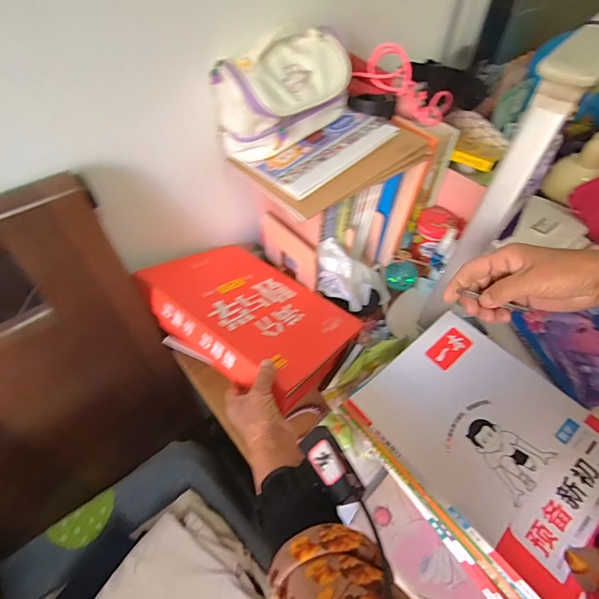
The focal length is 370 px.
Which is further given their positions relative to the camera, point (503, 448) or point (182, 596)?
point (182, 596)

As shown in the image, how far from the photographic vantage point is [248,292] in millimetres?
618

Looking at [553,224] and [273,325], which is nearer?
[273,325]

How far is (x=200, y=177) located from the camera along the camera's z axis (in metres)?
0.626

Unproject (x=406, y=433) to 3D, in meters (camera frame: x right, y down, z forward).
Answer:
(0.124, 0.155, 0.428)

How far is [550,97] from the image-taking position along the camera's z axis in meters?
0.358

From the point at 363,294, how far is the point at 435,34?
0.755m

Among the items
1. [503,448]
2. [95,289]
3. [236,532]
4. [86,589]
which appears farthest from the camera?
[236,532]

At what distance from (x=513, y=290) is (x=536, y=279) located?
2.1cm

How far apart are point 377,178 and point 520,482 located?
422mm

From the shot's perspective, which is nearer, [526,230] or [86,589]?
[86,589]

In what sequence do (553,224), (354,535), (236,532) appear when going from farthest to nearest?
(553,224)
(236,532)
(354,535)

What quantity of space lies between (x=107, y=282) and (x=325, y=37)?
44.7cm

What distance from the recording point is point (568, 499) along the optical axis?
0.393m

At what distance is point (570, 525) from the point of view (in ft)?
1.246

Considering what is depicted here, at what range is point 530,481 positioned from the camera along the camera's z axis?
0.403 meters

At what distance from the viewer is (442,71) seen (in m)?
0.691

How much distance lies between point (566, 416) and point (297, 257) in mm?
451

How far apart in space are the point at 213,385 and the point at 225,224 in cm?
29.3

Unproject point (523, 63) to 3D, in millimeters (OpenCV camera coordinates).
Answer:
(480, -504, 792)

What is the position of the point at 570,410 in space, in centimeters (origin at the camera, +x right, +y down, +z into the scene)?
(32.7, 13.4, 44.7)

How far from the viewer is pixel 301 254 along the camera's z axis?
65.7 cm

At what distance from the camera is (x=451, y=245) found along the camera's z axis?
0.659m
